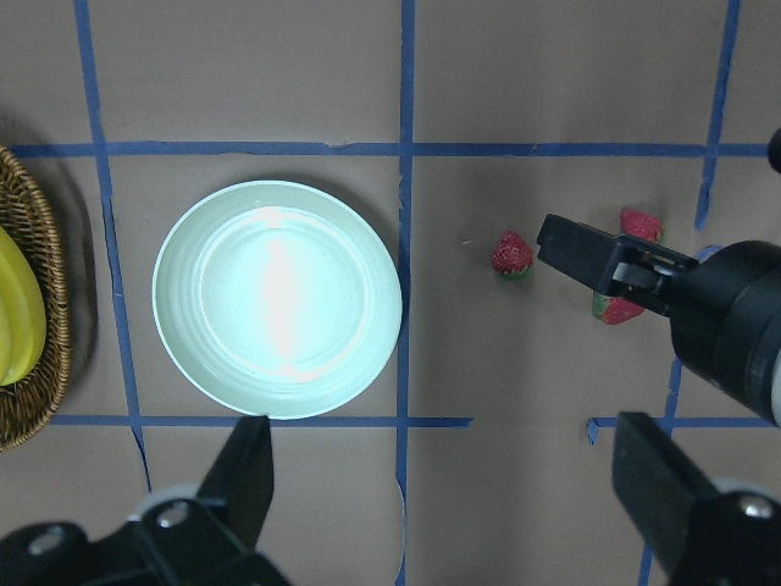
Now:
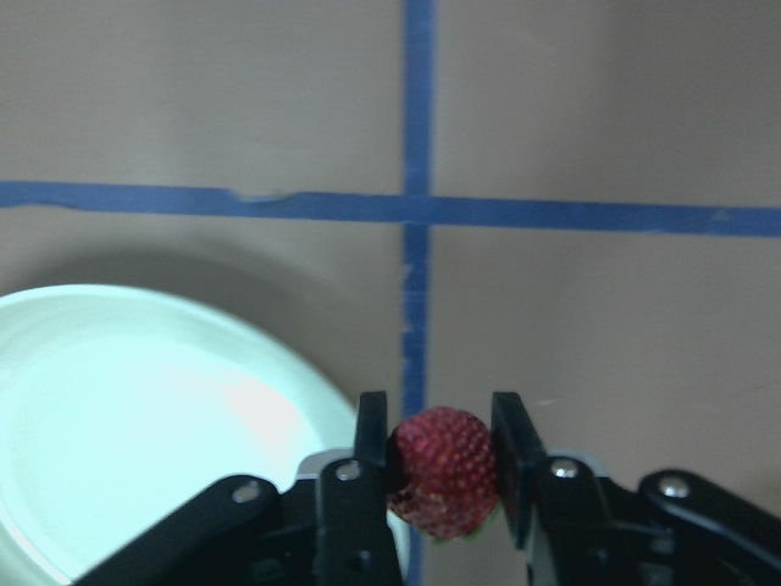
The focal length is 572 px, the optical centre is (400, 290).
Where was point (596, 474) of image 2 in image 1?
on the gripper
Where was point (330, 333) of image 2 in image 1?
[366, 210]
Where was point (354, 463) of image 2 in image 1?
on the gripper
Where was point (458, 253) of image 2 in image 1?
[423, 168]
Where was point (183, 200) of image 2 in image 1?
[301, 148]
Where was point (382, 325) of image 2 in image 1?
[390, 204]
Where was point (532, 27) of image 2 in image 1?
[449, 71]
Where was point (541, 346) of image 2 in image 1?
[463, 212]
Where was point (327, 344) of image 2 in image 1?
[365, 215]
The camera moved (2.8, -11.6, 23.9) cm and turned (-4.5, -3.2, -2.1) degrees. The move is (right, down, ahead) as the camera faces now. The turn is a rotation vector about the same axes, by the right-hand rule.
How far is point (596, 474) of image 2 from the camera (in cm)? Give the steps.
Match in image 1: it moves with the camera, so can't triangulate
Depth ≈ 11.2 cm
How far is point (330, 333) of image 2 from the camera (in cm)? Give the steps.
Match in image 1: (366, 210)
Lens distortion: small
Without the rotation = (366, 210) rotated by (4.5, 3.2, 2.1) degrees = (402, 163)
Disparity in y = 163 − 333 = -170 px
Pixels from centre = 163 − 290 = -127 px
Depth = (focal length × move down − pixels from centre × move ahead) / disparity = (572 × (-11.6) − (-127) × 23.9) / (-170) = (-6635.2 − (-3035.3)) / (-170) = -3599.9 / (-170) = 21.2 cm
